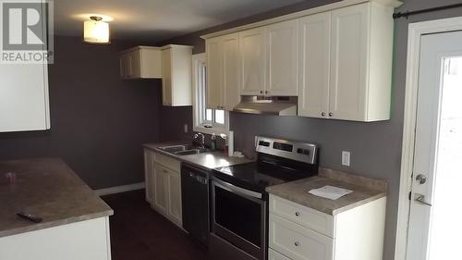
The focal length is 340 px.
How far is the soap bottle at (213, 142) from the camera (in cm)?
432.4
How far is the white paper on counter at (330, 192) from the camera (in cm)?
246.9
